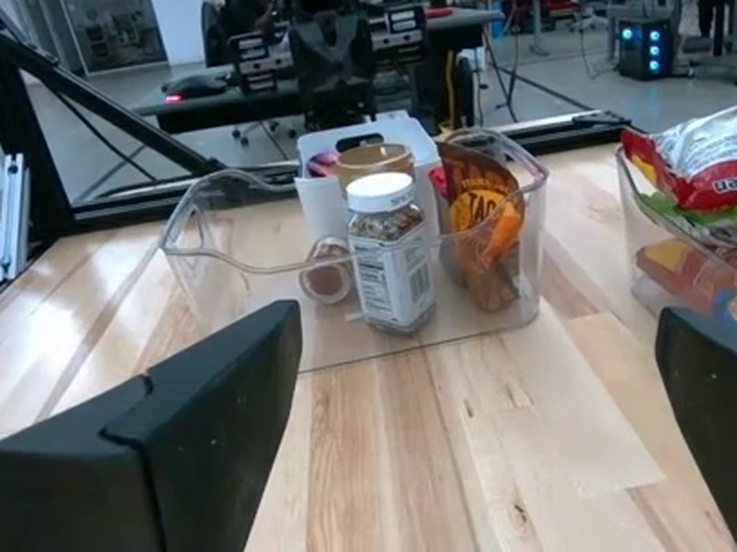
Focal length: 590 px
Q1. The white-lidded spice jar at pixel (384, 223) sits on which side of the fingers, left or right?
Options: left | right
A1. left

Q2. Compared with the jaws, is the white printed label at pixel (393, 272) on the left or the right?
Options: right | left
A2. left

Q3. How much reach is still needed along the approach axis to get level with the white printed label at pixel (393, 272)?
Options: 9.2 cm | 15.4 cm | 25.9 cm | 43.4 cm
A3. 25.9 cm

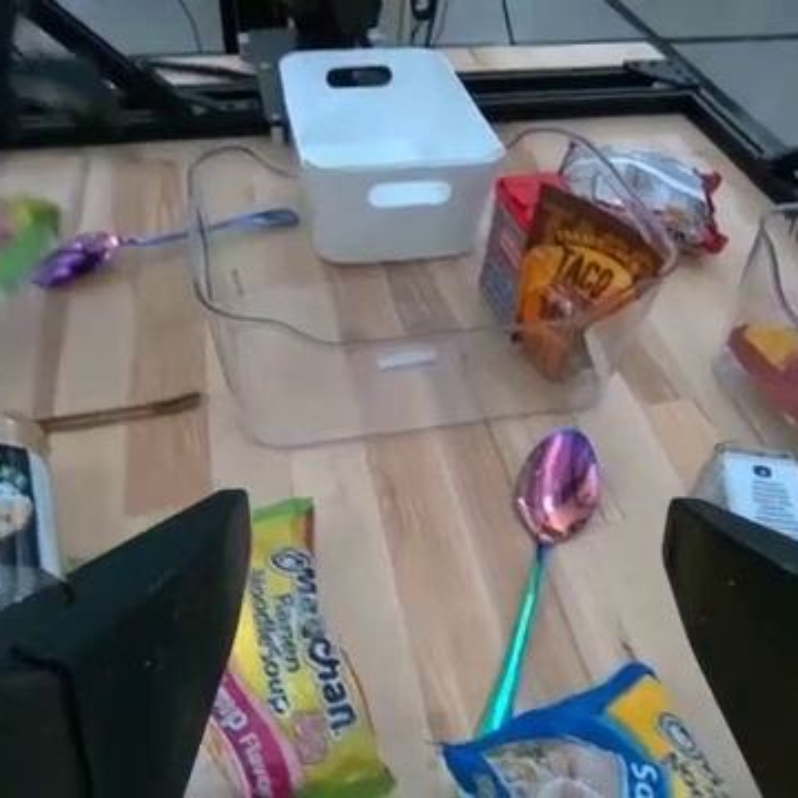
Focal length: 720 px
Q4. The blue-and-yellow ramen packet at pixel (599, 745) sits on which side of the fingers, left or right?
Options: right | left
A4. right

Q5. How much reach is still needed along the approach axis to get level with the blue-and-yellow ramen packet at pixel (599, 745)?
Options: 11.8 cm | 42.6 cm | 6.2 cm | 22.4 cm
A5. 11.8 cm

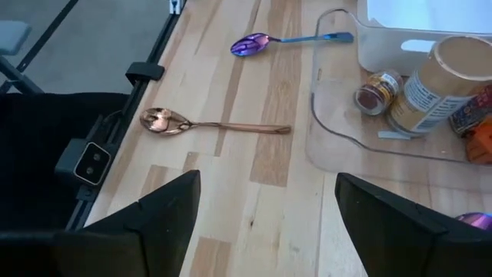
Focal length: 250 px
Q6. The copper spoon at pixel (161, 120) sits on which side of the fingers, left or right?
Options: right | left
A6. left

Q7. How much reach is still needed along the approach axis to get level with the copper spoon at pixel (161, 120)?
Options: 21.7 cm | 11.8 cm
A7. 21.7 cm

